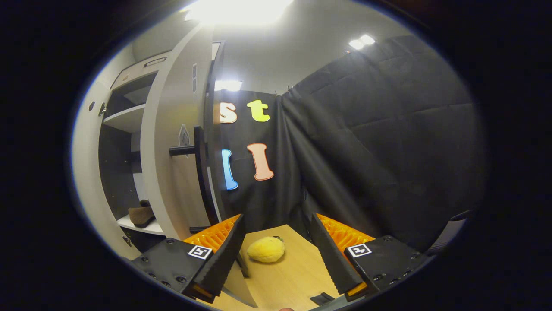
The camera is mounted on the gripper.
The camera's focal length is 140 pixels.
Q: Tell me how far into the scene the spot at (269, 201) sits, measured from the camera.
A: Its depth is about 0.99 m.
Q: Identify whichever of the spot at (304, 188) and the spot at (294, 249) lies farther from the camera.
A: Farther: the spot at (304, 188)
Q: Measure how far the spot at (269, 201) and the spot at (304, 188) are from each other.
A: roughly 0.28 m
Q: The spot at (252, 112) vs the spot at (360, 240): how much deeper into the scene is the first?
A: 1.00 m farther.
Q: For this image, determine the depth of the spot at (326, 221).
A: I'd estimate 0.12 m.
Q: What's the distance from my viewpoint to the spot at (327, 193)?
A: Around 0.77 m.
